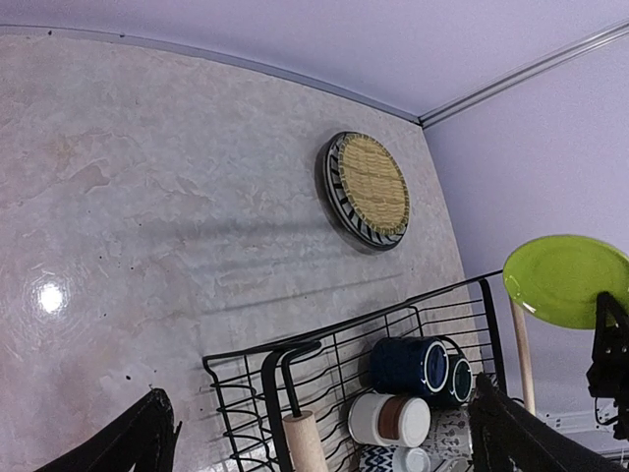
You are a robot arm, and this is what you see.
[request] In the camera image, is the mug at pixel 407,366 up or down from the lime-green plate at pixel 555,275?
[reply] down
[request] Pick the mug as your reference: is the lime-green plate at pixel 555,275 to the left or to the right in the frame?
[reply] right
